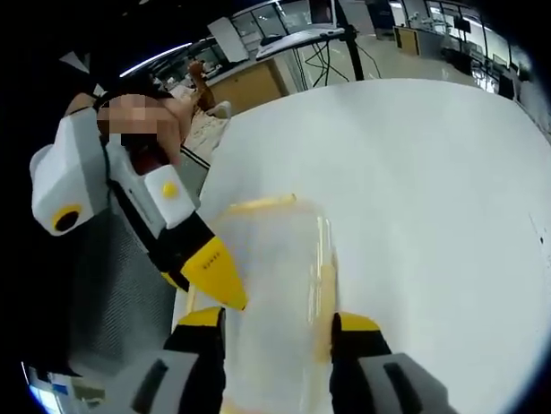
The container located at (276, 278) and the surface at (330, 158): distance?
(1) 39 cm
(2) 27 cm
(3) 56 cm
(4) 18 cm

4

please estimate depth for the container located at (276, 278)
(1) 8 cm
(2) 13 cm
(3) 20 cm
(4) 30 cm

3

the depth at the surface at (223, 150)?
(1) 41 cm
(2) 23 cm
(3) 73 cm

1

